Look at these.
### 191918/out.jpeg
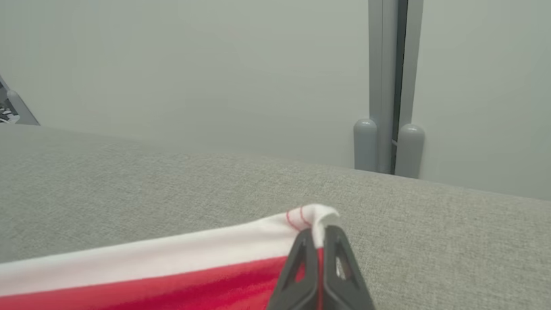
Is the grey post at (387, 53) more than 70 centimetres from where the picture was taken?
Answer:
Nope
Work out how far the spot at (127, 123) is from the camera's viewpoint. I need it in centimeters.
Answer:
84.7
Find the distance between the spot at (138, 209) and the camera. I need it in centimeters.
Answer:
22.5
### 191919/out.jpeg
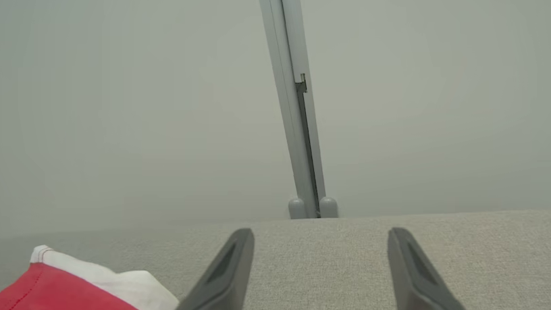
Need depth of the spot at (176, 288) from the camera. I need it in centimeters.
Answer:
31.8
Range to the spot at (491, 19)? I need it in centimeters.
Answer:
54.5
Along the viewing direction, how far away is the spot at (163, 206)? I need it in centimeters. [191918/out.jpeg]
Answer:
22.6
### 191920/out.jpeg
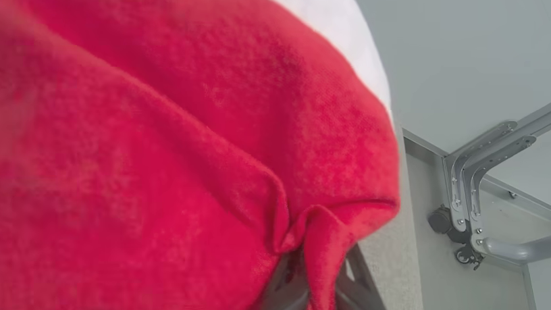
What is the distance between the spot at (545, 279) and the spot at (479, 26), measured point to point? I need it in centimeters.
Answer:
56.3
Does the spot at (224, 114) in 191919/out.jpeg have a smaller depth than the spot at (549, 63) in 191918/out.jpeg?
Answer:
Nope
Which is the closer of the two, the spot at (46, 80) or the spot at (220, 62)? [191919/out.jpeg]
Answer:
spot at (220, 62)
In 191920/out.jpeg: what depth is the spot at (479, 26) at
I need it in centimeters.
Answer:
55.9
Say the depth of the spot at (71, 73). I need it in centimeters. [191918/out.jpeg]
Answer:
83.5
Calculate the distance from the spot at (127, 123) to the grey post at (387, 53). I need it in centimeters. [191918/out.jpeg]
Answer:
62.7
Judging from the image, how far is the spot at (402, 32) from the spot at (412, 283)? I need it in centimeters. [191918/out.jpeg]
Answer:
40.5
